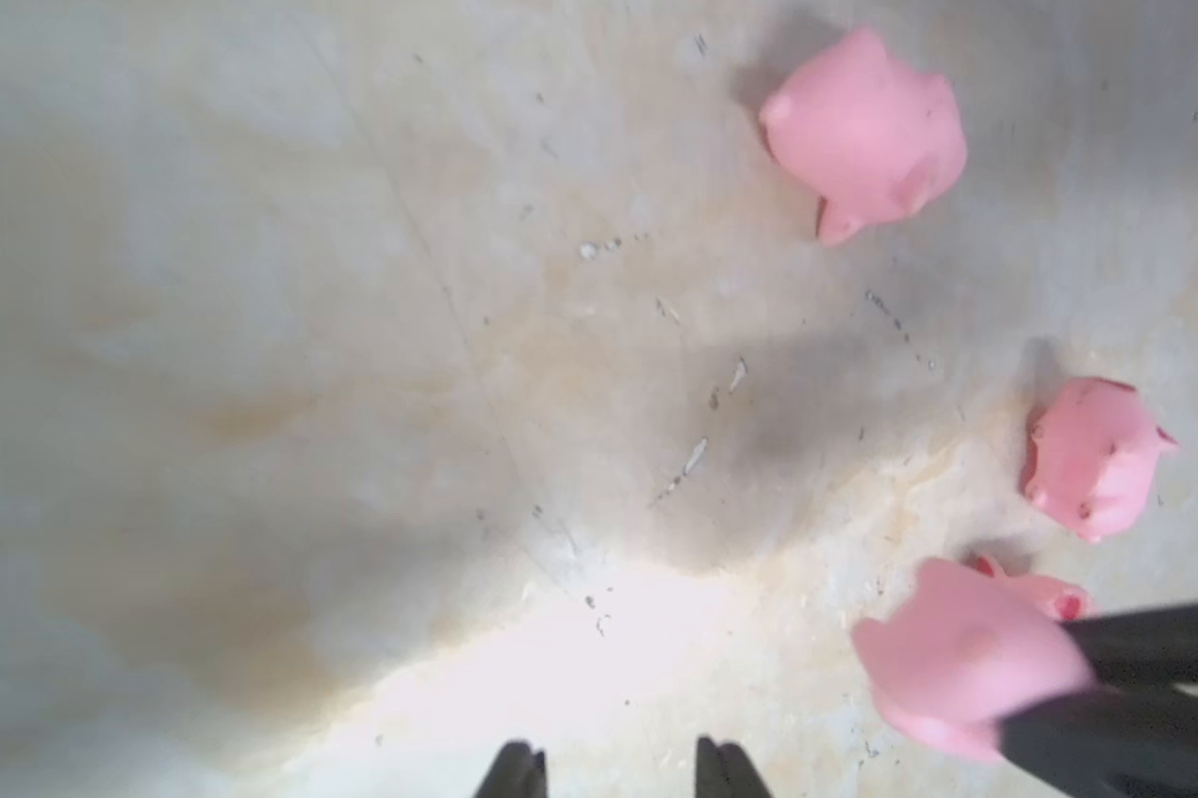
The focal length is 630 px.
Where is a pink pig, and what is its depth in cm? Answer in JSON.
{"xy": [861, 119], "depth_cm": 13.1}
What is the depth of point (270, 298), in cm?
10.9
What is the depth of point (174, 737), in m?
0.109
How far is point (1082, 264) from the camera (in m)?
0.211
